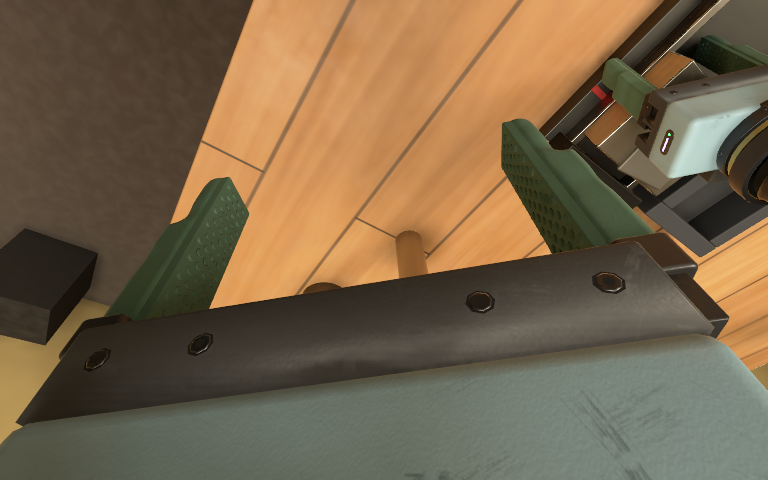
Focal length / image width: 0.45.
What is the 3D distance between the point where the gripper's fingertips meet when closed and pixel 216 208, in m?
0.060

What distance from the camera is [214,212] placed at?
0.133 metres

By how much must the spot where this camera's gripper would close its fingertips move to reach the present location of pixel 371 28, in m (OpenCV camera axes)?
(-0.004, -0.159, 0.168)

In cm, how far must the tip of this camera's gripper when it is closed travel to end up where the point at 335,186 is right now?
27.8

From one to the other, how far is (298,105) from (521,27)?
0.220m

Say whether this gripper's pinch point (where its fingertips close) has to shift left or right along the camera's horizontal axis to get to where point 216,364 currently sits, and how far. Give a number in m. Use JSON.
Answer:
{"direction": "left", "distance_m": 0.021}

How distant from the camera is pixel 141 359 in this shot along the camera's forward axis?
2.56 inches

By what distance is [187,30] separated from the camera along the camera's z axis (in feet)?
3.241

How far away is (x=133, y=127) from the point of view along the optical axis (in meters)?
1.155

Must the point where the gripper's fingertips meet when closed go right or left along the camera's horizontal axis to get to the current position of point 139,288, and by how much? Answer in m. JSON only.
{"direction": "left", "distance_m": 0.062}

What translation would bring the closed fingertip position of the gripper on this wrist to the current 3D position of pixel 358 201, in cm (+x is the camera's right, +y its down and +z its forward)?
(-2.4, -1.8, 28.7)

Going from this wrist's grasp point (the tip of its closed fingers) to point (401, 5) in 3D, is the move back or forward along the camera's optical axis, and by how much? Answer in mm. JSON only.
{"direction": "forward", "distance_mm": 158}

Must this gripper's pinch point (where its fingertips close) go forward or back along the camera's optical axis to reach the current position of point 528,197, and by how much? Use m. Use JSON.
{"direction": "back", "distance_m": 0.028}

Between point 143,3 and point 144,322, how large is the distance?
4.032ft

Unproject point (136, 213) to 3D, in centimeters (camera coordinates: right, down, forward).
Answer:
(-94.5, -10.1, 136.9)

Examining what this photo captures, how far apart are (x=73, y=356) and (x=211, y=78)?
3.969 ft

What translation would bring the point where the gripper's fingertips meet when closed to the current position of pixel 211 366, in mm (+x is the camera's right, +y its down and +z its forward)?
(-22, 50, -89)

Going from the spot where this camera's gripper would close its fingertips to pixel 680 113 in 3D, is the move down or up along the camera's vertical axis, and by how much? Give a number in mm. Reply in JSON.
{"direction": "up", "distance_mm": 54}

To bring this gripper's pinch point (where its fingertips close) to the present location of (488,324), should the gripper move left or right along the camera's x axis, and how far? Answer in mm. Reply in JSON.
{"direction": "right", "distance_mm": 24}

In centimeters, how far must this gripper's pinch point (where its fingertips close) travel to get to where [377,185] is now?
27.6
